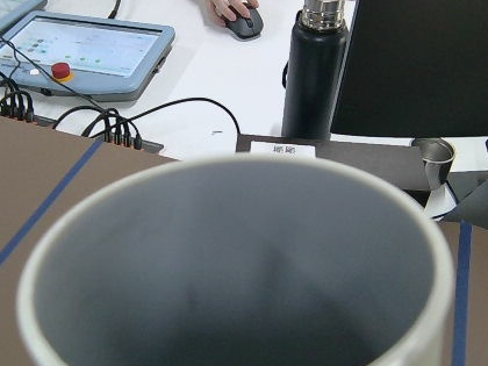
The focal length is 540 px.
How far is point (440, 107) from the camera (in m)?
0.552
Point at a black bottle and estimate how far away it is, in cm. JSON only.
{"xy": [318, 31], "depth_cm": 65.2}
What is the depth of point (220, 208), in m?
0.144
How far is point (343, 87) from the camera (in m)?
0.535
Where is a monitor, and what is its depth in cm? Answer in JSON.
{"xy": [461, 49], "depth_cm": 50.3}
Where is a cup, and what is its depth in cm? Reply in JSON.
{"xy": [239, 291], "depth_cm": 15.2}
